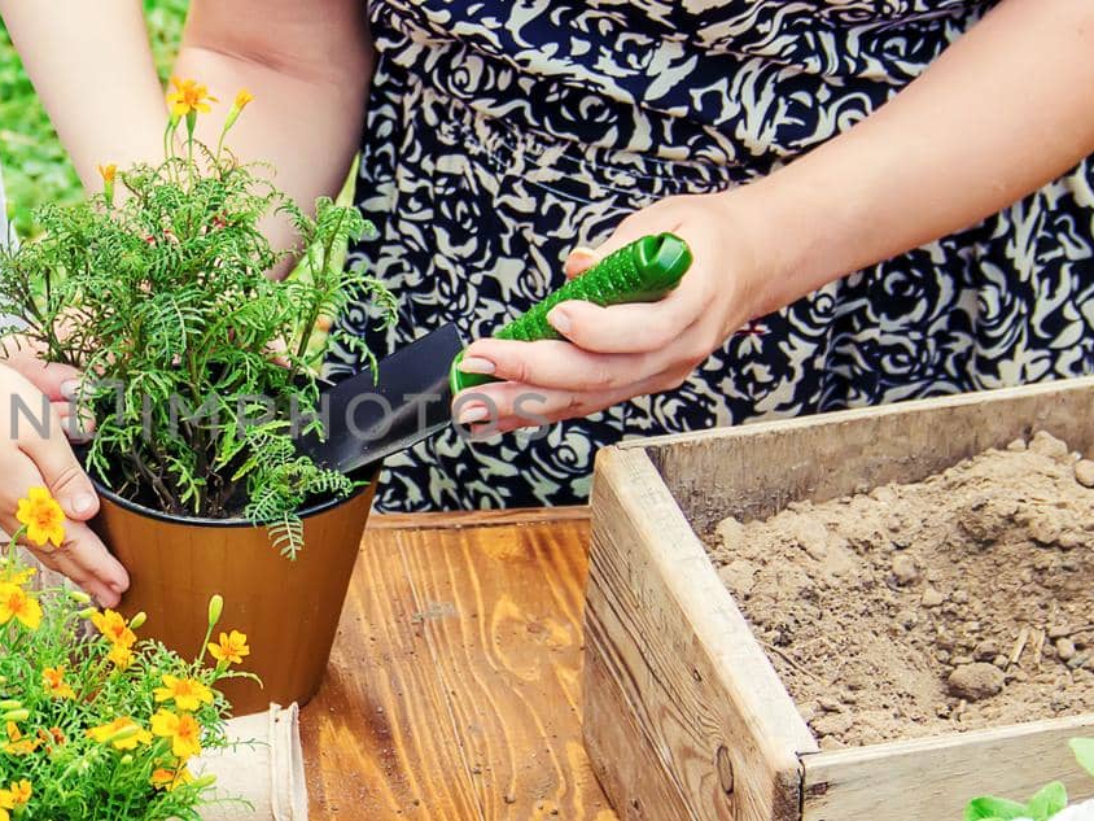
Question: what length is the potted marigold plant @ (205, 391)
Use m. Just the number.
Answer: 0.29

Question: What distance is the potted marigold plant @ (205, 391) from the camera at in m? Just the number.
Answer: 1.26

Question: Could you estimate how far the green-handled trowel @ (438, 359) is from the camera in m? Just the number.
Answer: 1.32

